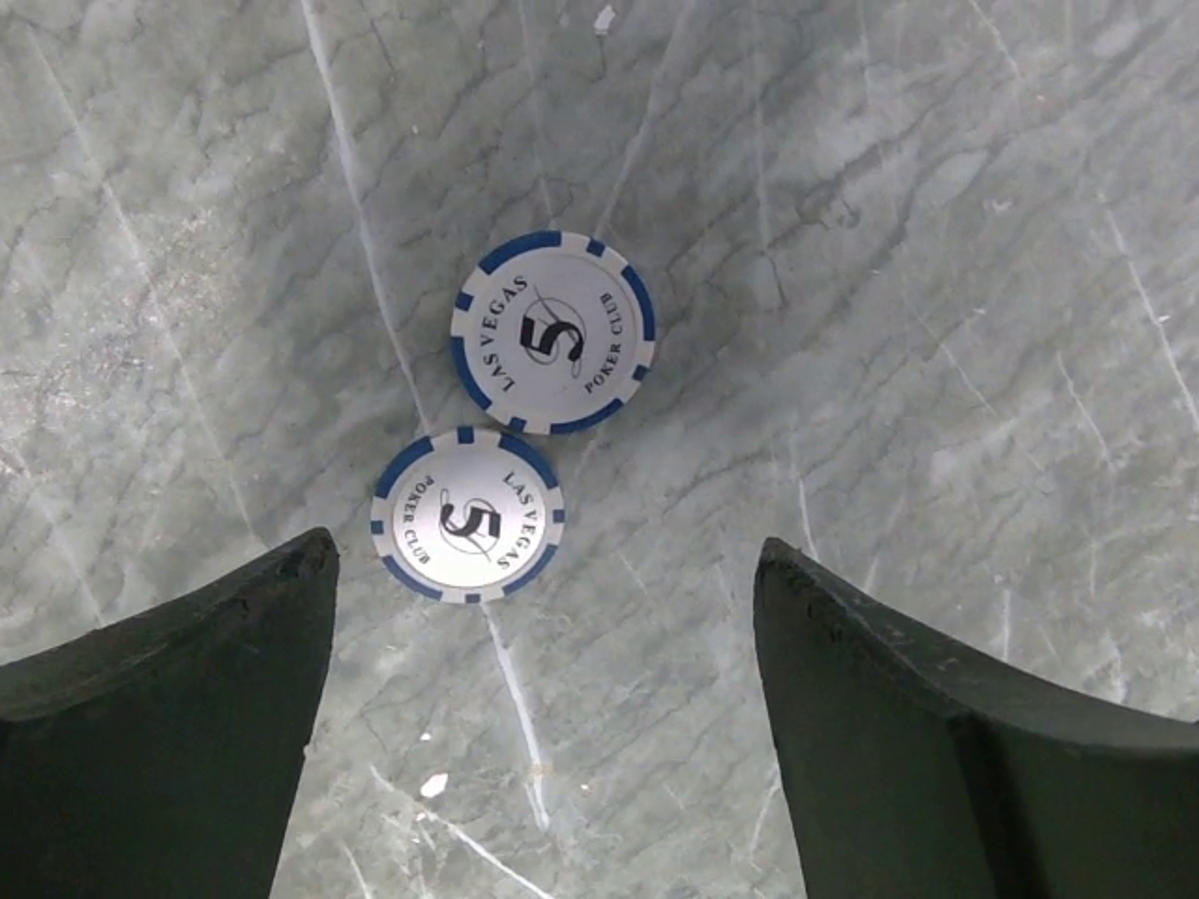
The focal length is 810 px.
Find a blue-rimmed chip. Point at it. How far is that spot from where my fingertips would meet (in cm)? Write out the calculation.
Where the fingertips would meet: pixel (545, 549), depth ≈ 14.9 cm
Blue-rimmed chip: pixel (467, 501), depth ≈ 16.8 cm
Ahead = object depth - fingertip depth = 16.8 - 14.9 = 1.9 cm
Right of the fingertips ≈ -1.7 cm
Down from the fingertips ≈ -0.8 cm
Total distance = √(ahead² + right² + down²) = √(1.9² + (-1.7)² + (-0.8)²) = 2.7 cm
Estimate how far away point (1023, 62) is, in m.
0.154
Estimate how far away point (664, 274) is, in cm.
15.9
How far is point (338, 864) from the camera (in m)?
0.203
